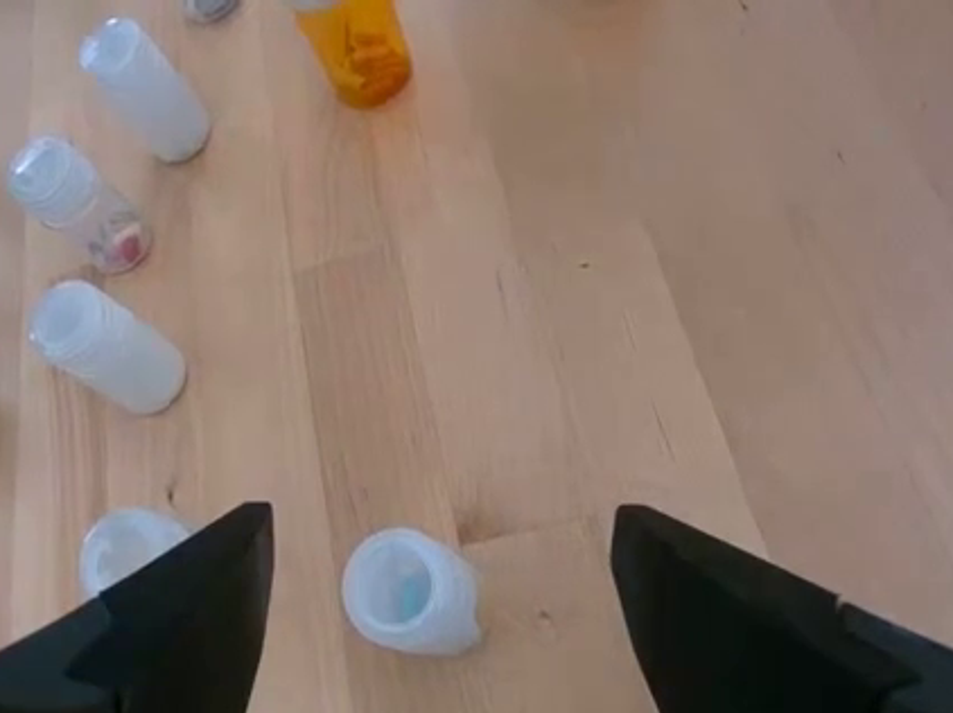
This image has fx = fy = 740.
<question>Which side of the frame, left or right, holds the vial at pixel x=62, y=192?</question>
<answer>left</answer>
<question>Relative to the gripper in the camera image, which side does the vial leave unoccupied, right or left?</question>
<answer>right</answer>
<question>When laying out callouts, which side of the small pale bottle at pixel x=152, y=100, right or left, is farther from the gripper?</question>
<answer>left</answer>
